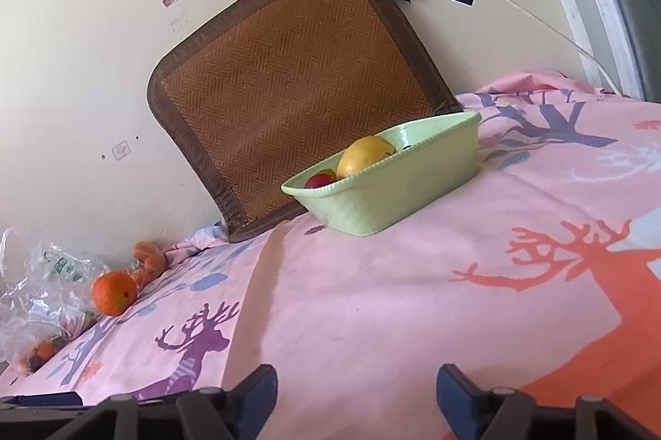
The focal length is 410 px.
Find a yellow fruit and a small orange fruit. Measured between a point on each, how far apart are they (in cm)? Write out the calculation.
Yellow fruit: pixel (368, 151), depth: about 34.7 cm
Small orange fruit: pixel (116, 290), depth: about 47.9 cm
Difference in the image plane: about 35.8 cm
Depth difference = 47.9 - 34.7 = 13.2 cm
Distance = sqrt(difference in the image plane^2 + depth difference^2) = sqrt(35.8^2 + 13.2^2) = 38.2 cm
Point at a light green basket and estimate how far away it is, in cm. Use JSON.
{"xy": [434, 158], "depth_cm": 31.2}
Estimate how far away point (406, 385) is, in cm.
17.3
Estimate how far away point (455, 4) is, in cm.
48.3
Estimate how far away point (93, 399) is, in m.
0.296
